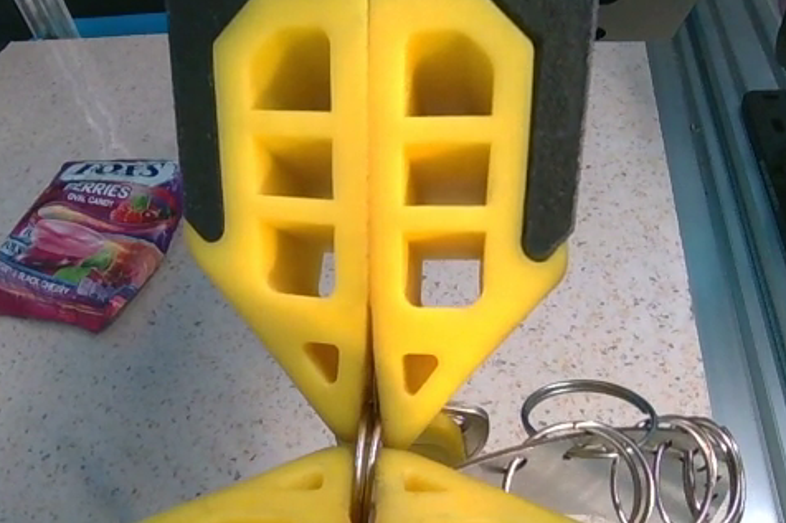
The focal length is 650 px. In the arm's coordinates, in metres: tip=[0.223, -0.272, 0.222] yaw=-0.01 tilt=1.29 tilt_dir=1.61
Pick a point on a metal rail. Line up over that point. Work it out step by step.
Metal rail: pixel (771, 235)
Spot straight below the gripper: (363, 484)
Offset right in the picture ≈ 0.213 m
Offset up in the picture ≈ 0.242 m
Picture right, in the arm's axes = (cos(yaw), sin(yaw)) = (cos(-0.01), sin(-0.01)) = (1.000, -0.010)
Picture up, in the arm's axes = (-sin(yaw), cos(yaw)) = (0.010, 1.000)
Move = offset right × picture right + offset up × picture up = 0.213 × (1.000, -0.010) + 0.242 × (0.010, 1.000) = (0.215, 0.240) m
Target = tip + move = (0.223, -0.272) + (0.215, 0.240) = (0.438, -0.032) m
Distance to move = √(0.215² + 0.240²) = 0.322 m
Lined up before the move (within 0.02 m)? 0.322 ≥ 0.02, so no
